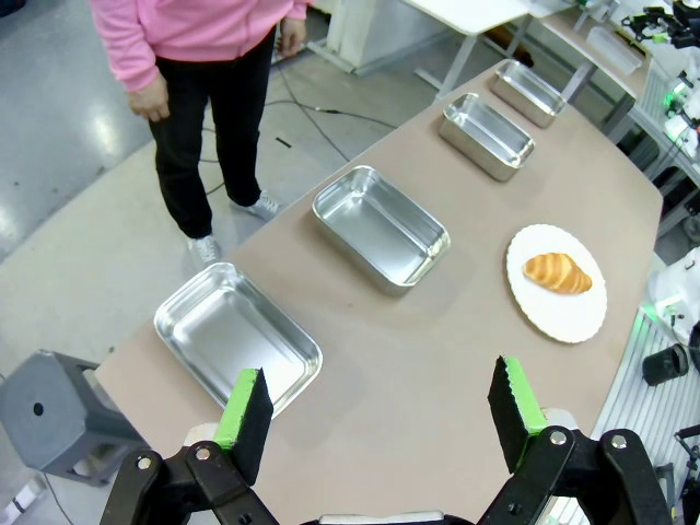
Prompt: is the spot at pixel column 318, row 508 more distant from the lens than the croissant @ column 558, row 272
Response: Nope

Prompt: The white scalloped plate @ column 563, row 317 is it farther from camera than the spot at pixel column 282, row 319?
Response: Yep

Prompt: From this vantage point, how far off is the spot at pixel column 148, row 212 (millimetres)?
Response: About 1521mm from the camera.

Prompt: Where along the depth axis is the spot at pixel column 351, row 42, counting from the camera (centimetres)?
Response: Around 200.5cm.

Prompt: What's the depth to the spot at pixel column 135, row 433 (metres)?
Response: 0.941m from the camera.

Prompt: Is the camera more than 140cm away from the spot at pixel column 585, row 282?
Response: Nope

